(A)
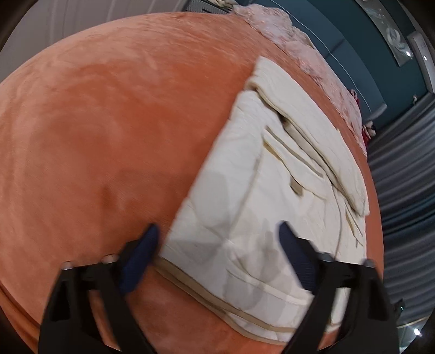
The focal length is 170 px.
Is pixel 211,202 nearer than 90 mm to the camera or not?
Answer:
no
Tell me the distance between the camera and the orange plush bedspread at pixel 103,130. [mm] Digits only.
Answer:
112
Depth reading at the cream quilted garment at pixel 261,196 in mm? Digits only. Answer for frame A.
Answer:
154
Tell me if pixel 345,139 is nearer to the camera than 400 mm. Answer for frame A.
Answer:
no
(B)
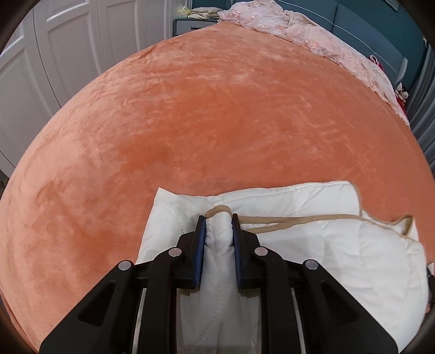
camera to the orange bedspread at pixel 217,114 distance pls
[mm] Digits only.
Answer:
206
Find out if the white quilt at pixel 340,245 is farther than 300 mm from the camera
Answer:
no
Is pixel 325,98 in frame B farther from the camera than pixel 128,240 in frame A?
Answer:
yes
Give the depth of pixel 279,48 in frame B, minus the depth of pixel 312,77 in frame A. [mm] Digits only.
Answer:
-442
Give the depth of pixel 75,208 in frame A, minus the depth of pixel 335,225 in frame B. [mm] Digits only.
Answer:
-51
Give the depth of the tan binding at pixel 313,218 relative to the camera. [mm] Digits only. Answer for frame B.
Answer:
135
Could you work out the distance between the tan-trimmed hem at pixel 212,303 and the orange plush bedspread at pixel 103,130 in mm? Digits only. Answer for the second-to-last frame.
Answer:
161
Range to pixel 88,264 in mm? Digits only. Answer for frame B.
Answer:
95
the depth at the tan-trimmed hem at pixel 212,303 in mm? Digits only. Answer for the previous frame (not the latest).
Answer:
99
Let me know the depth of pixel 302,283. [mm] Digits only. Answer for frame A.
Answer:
71
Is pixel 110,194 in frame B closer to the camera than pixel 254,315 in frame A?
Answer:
no
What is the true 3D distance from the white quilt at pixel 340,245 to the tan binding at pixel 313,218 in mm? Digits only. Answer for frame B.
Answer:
43
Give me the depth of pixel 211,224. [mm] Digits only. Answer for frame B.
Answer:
121
